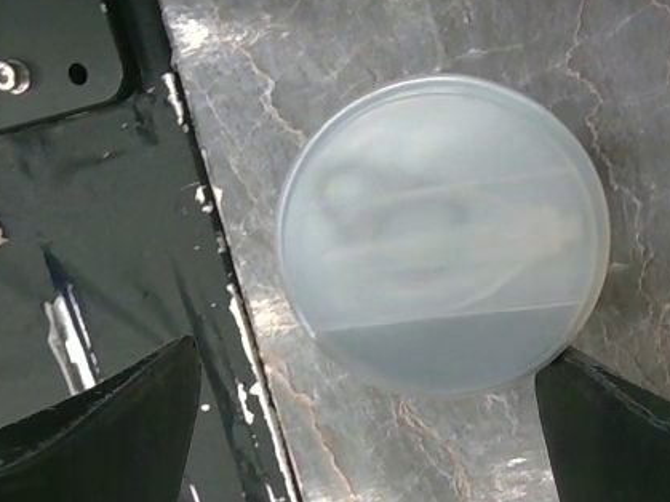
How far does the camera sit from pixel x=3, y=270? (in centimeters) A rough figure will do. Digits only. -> 22
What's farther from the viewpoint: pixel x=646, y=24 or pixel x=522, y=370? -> pixel x=646, y=24
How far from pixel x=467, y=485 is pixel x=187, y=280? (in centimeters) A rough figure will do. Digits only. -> 12
